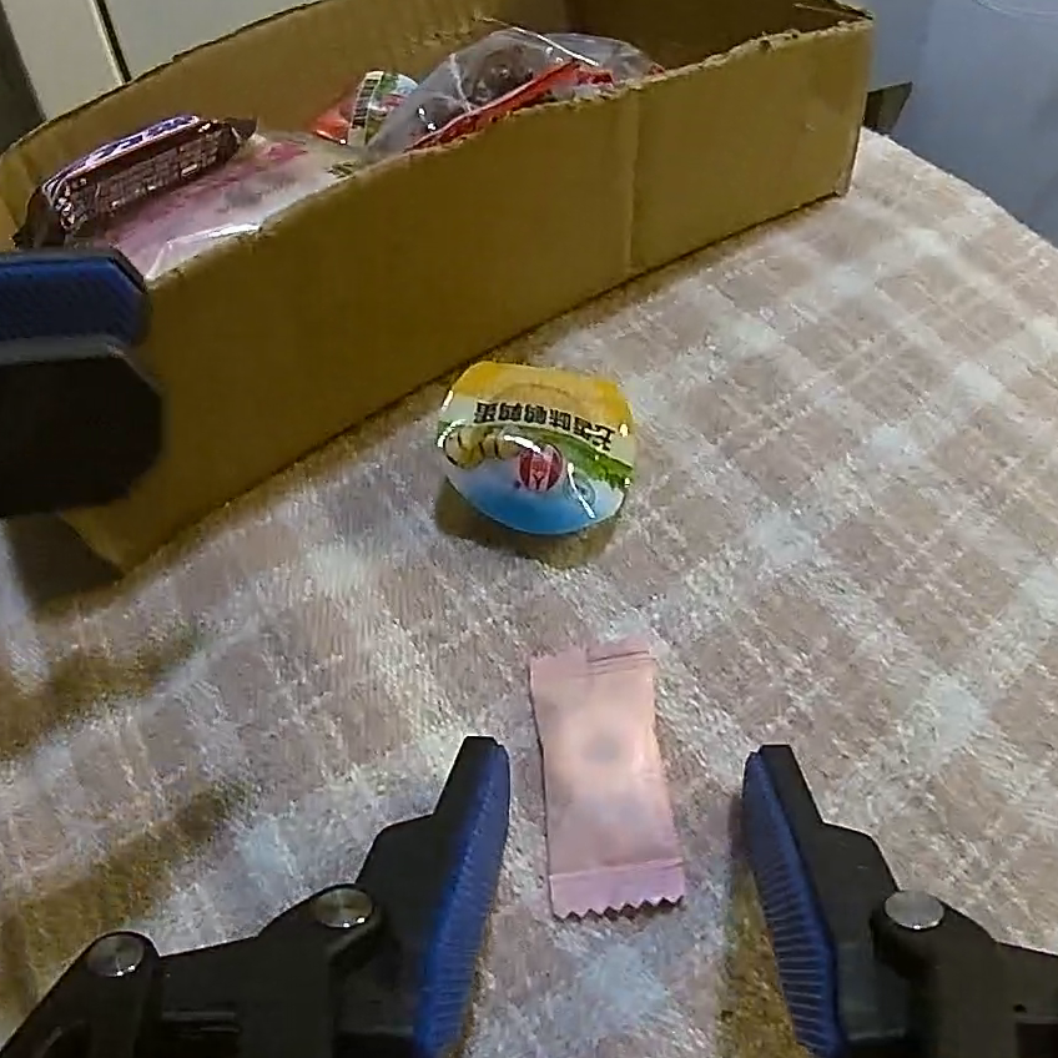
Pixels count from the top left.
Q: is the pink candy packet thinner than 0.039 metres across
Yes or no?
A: Yes.
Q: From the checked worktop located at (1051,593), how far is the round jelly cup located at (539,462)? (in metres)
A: Approx. 0.112 metres.
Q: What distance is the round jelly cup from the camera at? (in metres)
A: Approx. 0.148 metres.
